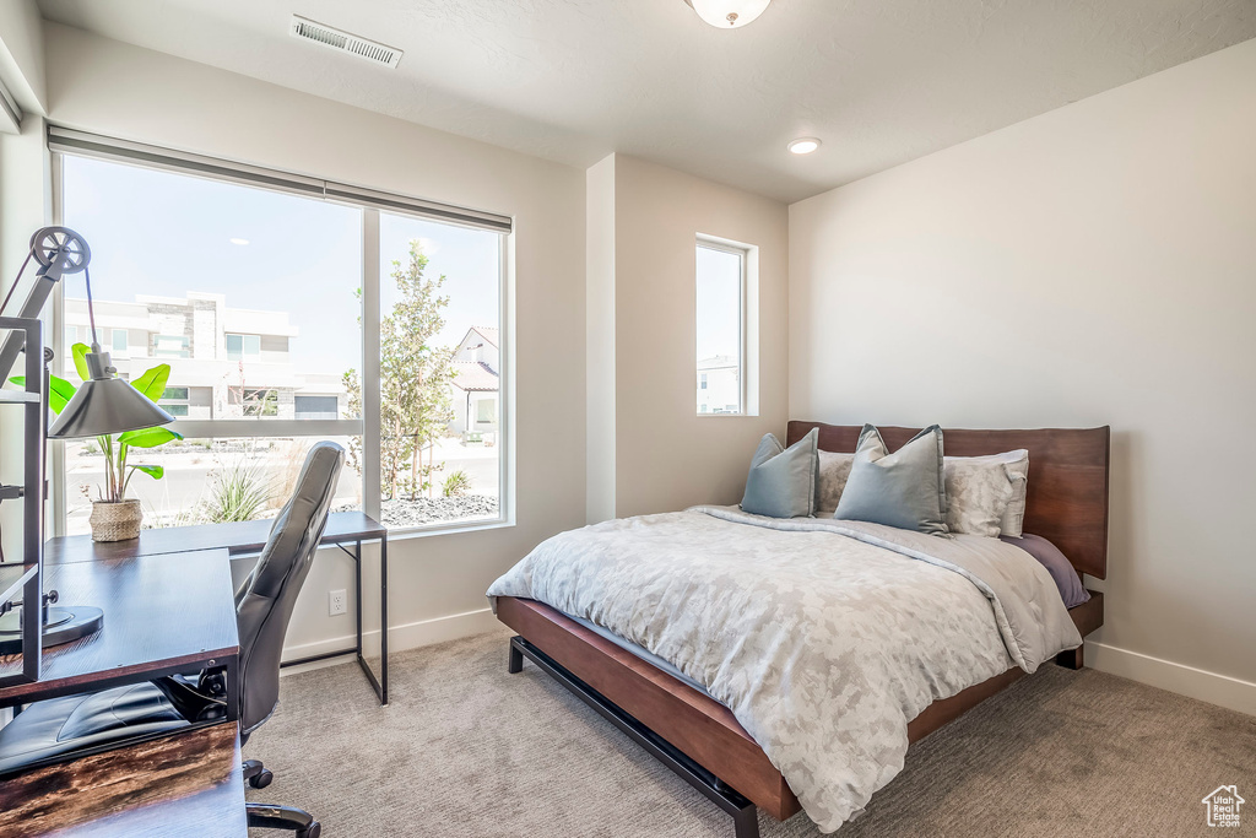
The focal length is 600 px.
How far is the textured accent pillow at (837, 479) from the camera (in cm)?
330.9
